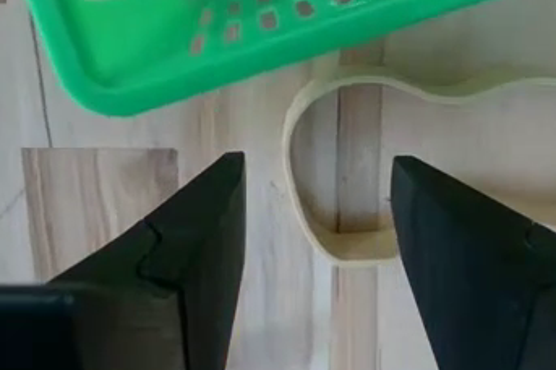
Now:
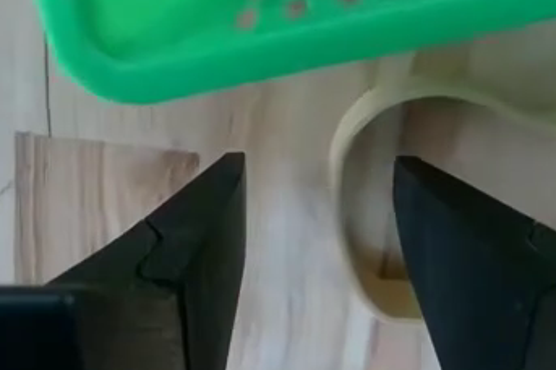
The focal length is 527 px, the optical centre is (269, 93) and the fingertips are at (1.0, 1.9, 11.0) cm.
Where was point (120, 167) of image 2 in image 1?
[113, 167]
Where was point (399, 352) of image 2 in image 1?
[358, 294]
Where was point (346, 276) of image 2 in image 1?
[306, 234]
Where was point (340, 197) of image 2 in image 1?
[292, 168]
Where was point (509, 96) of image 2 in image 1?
[419, 76]
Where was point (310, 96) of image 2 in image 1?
[261, 90]
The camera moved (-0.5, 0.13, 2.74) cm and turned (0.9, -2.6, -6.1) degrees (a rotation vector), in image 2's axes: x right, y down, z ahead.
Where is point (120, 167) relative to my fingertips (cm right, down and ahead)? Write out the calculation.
In image 1: (113, 167)
Lens distortion: small, but there's too little parallax to triangulate reliably
Depth by eye: about 12.2 cm
Right of the camera = (x - centre x) * depth / focal length = (120 - 269) * 12.2 / 527 = -3.4 cm
Down from the camera = (y - centre y) * depth / focal length = (167 - 93) * 12.2 / 527 = 1.7 cm
From the fingertips = (right, down, depth) - fingertips = (-3.4, 1.7, 12.2) - (1.0, 1.9, 11.0) = (-4.4, -0.2, 1.2) cm
Between the fingers? maybe
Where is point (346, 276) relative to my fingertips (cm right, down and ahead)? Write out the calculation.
In image 1: (306, 234)
Lens distortion: small
Without the rotation = (306, 234) rotated by (-0.9, 2.6, 6.1) degrees = (315, 248)
Disparity in x = 315 - 346 = -31 px
Pixels from centre = 315 - 269 = 46 px
Depth = (focal length * move right - pixels from centre * move ahead) / disparity = (527 * (-0.5) - 46 * 2.74) / (-31) = (-263.5 - 126.04) / (-31) = -389.54 / (-31) = 12.6 cm
Right of the camera = (x - centre x) * depth / focal length = (346 - 269) * 12.6 / 527 = 1.8 cm
Down from the camera = (y - centre y) * depth / focal length = (276 - 93) * 12.6 / 527 = 4.4 cm
From the fingertips = (right, down, depth) - fingertips = (1.8, 4.4, 12.6) - (1.0, 1.9, 11.0) = (0.8, 2.5, 1.6) cm
Between the fingers? no
